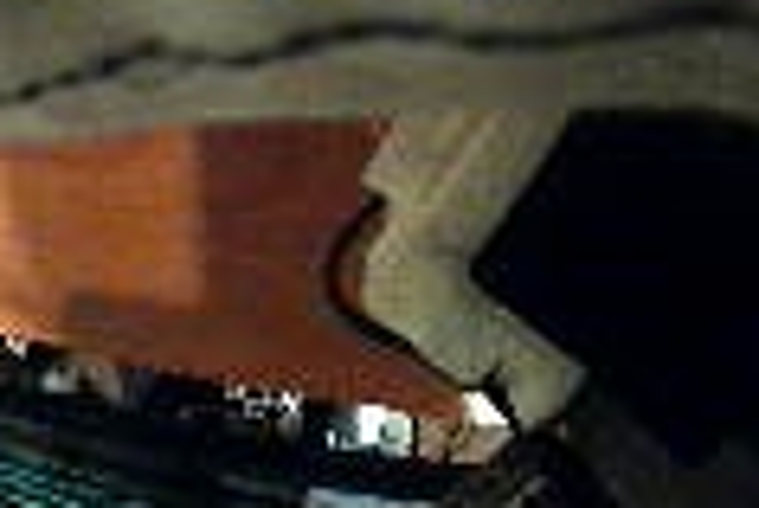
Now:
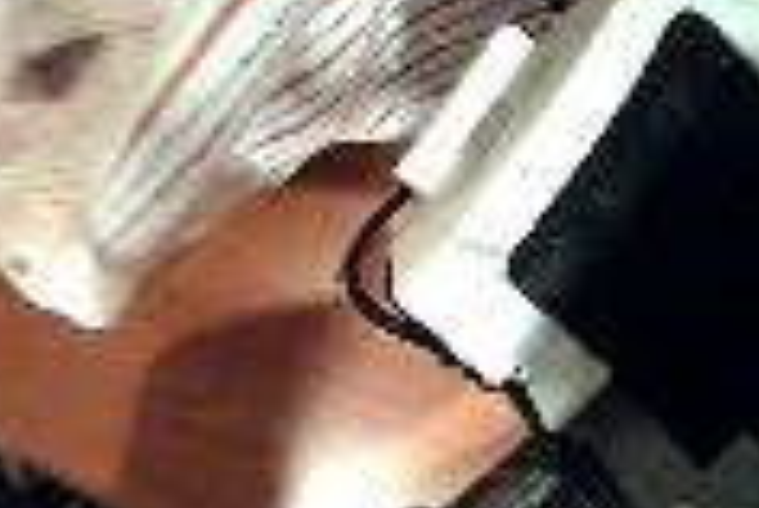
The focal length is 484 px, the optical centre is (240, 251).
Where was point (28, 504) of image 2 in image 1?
[135, 419]
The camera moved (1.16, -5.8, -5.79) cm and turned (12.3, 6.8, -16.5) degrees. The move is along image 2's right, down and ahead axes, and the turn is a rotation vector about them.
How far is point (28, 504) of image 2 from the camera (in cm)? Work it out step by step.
In image 1: (135, 419)
Lens distortion: too large to triangulate
Depth ~ 38.6 cm
